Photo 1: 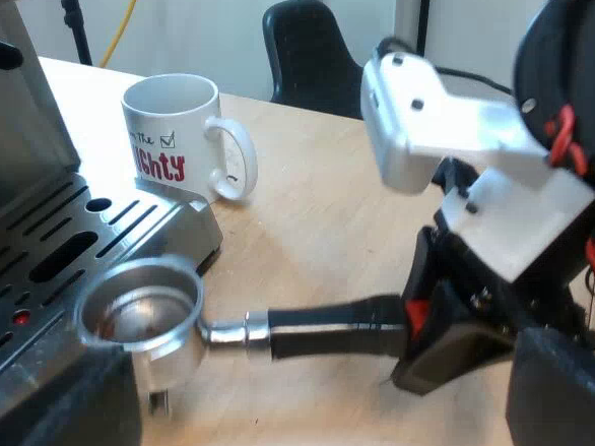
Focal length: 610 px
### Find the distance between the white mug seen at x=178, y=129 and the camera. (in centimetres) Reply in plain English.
50.2 centimeters from the camera.

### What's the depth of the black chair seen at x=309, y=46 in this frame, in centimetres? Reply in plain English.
The camera is 110.2 centimeters from the black chair seen at x=309, y=46.

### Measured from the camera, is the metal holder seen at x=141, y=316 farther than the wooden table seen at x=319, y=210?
nope

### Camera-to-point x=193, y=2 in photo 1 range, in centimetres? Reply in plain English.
Around 136.5 centimeters.

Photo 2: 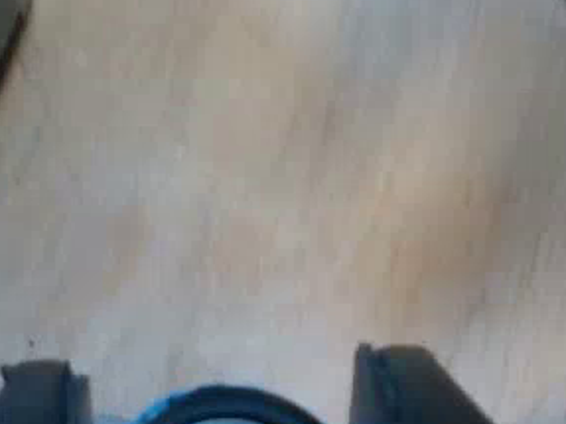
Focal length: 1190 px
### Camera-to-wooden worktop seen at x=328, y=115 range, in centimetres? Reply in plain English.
It's 31.3 centimeters away.

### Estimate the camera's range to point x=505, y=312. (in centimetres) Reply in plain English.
Roughly 28.7 centimeters from the viewpoint.

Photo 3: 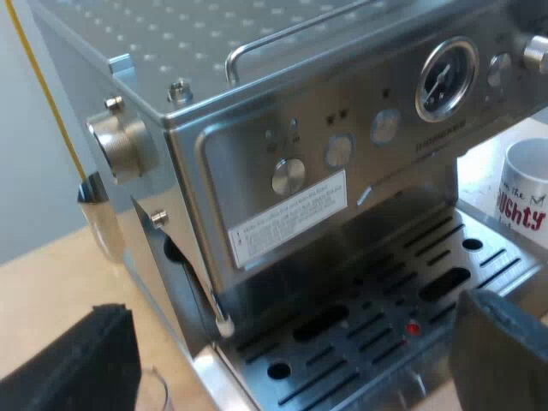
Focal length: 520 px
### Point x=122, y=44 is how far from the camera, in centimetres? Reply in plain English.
Around 26.1 centimeters.

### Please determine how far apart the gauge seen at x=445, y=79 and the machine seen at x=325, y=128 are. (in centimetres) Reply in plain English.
roughly 8.2 centimeters

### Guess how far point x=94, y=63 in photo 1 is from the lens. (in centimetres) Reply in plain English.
Somewhere near 154.1 centimeters.

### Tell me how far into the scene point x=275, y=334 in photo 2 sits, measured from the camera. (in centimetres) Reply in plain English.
That's 28.5 centimeters.

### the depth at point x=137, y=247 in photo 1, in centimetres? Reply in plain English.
41.7 centimeters from the camera.

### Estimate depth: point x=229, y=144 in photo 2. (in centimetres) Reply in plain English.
I'd say 30.9 centimeters.

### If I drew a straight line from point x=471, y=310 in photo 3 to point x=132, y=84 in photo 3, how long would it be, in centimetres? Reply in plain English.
Looks like 17.6 centimeters.

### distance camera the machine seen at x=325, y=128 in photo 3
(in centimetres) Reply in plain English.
The camera is 24.3 centimeters from the machine seen at x=325, y=128 in photo 3.

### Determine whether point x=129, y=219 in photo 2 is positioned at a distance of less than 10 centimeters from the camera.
nope

